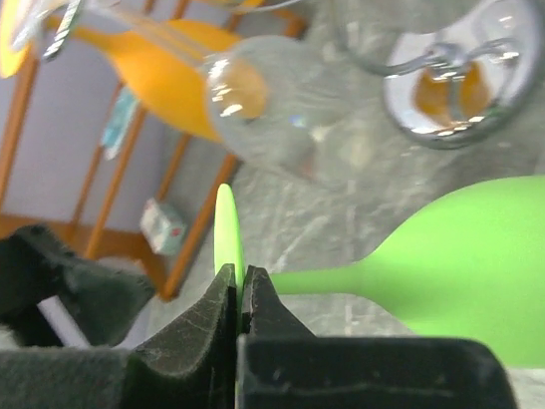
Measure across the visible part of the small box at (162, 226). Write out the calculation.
True span ~ 8.8 cm
Opposite edges: (155, 252), (169, 205)
Span in pixels = sqrt((169 - 155)**2 + (252 - 205)**2) = 49 px
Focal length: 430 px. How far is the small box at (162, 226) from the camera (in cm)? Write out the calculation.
Depth = focal length * true span / span in pixels = 430 * 8.8 / 49 = 77.2 cm
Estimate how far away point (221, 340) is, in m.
0.084
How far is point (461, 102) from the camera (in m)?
0.365
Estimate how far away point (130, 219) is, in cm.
80.7
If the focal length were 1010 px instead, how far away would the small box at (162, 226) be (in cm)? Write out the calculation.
Depth = focal length * true span / span in pixels = 1010 * 8.8 / 49 = 181.4 cm
